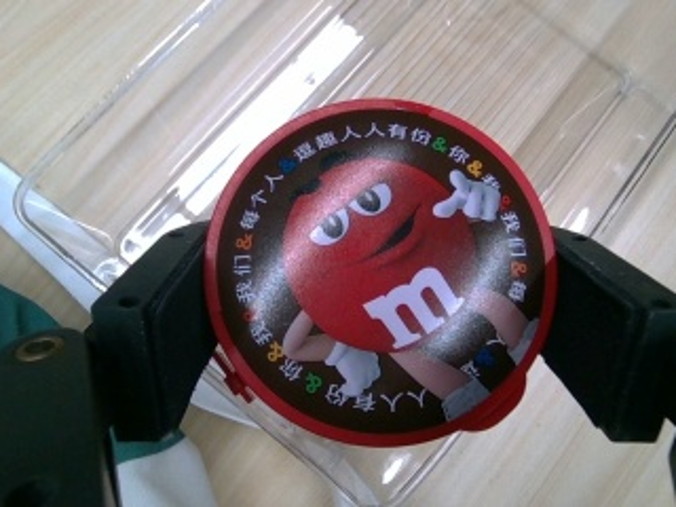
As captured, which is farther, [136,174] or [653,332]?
[136,174]

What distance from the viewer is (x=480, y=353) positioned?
72 millimetres

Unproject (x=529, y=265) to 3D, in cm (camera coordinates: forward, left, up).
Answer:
(7.5, -3.1, -0.2)

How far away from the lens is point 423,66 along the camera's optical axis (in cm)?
25.0

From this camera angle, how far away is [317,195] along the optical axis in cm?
7.6

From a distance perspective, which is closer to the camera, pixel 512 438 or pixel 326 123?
pixel 326 123

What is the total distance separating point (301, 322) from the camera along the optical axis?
0.072 metres

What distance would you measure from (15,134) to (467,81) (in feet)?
0.778

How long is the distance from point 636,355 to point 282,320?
54 millimetres

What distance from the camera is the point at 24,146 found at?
0.756 feet

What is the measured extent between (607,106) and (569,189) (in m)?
0.056

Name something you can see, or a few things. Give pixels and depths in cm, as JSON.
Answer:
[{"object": "round red candy tin", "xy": [381, 267], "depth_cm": 7.3}]

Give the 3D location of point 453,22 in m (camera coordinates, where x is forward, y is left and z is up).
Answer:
(0.256, -0.065, 0.130)

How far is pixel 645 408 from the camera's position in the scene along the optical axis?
7.1 cm

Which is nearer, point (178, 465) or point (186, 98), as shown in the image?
point (178, 465)

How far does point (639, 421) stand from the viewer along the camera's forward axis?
0.072 meters

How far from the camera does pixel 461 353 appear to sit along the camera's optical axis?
0.071 m

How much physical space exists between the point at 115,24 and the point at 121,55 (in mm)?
19
